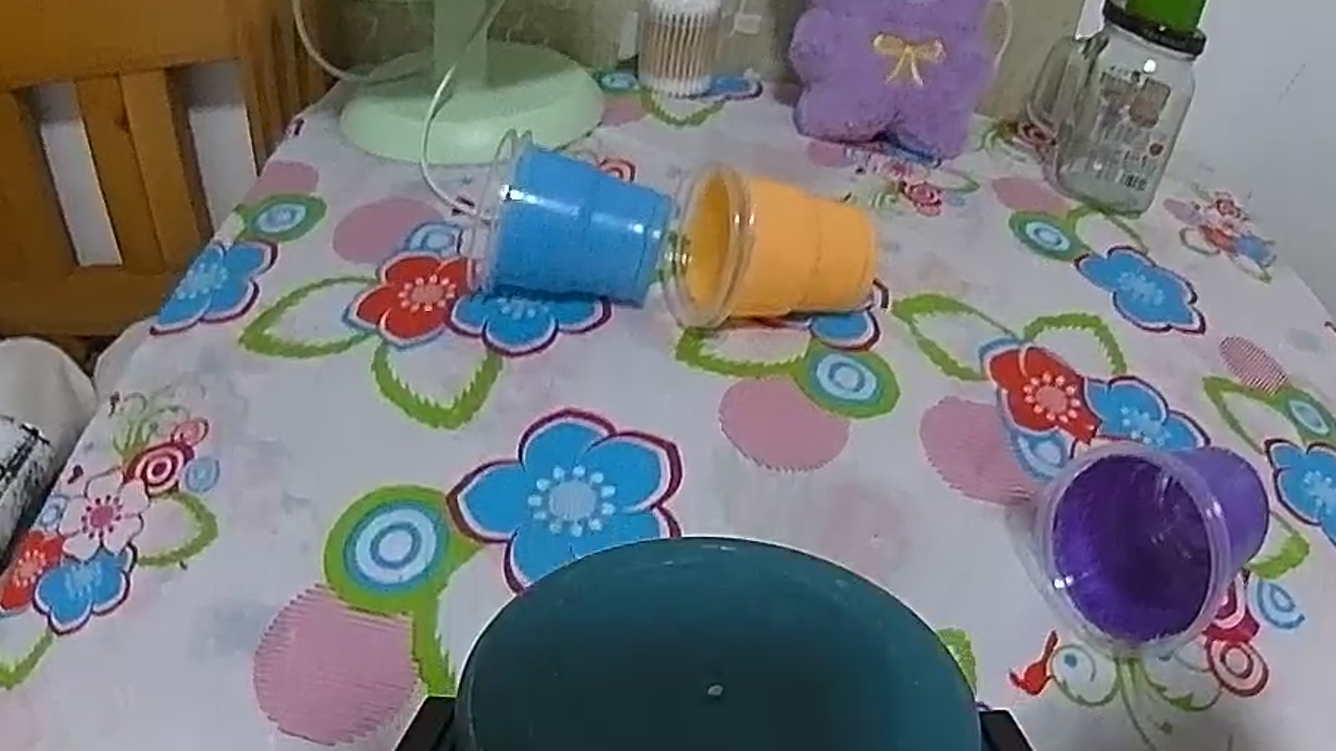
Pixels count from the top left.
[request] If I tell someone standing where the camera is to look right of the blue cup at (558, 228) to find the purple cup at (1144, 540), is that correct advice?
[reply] yes
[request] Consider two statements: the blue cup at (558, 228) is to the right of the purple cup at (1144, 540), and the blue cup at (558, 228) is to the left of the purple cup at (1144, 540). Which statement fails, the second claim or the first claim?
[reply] the first claim
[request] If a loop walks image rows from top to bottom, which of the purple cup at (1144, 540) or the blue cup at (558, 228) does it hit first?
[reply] the blue cup
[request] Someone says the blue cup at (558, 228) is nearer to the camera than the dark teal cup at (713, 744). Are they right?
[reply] no
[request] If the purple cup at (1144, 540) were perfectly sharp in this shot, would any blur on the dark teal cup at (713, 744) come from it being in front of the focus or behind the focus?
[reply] in front of the focus
